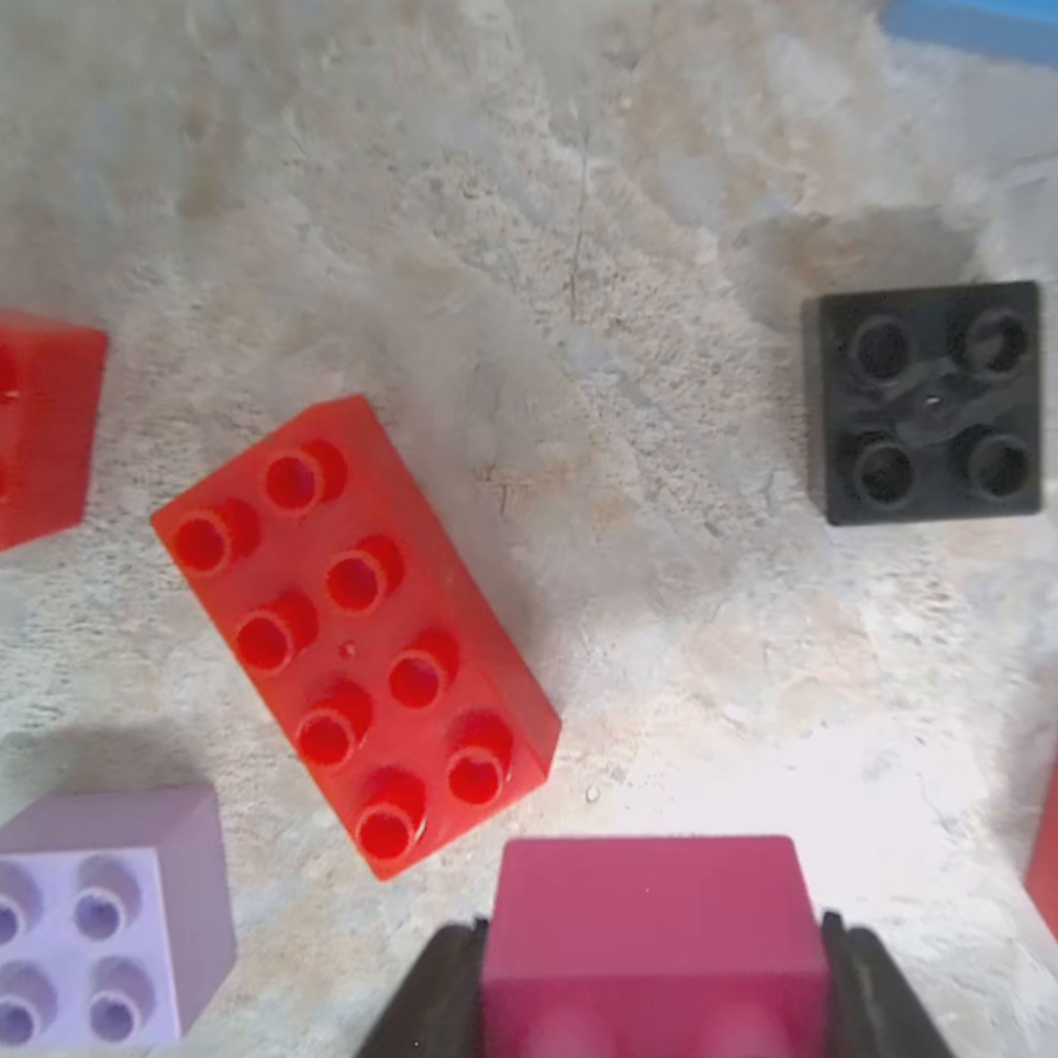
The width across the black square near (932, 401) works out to 3.1 cm.
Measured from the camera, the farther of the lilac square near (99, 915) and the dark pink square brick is the lilac square.
